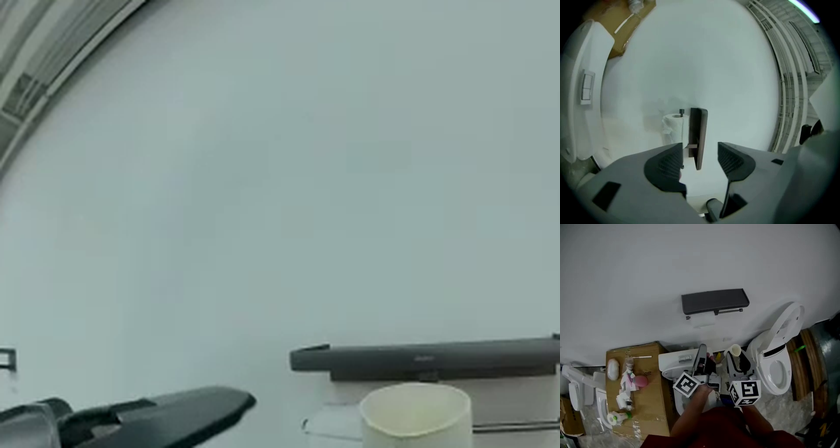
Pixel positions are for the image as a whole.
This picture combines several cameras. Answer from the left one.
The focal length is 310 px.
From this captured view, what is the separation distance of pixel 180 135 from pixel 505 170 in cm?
68.7

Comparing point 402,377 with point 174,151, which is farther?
point 174,151

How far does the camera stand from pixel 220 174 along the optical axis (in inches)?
25.34

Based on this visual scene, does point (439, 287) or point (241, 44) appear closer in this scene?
point (439, 287)

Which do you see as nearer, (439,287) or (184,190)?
(439,287)

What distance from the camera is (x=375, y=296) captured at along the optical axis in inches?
15.03

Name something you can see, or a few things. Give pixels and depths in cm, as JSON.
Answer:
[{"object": "holder", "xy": [439, 357], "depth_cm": 22.3}]

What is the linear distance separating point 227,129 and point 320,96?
0.692ft

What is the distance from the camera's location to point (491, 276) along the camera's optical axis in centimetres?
30.4

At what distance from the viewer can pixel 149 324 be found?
63.8 centimetres

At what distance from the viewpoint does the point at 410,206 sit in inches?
15.70

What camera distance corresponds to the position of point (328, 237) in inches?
17.89

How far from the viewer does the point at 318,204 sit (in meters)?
0.49

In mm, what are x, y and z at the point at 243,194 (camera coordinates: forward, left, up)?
(587, 64, 52)

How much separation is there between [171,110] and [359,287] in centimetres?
68.0

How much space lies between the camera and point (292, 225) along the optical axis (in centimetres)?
50.0

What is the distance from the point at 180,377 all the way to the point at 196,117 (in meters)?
0.55

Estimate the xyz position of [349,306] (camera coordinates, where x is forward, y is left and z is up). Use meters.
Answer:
(0.399, -0.088, -0.109)
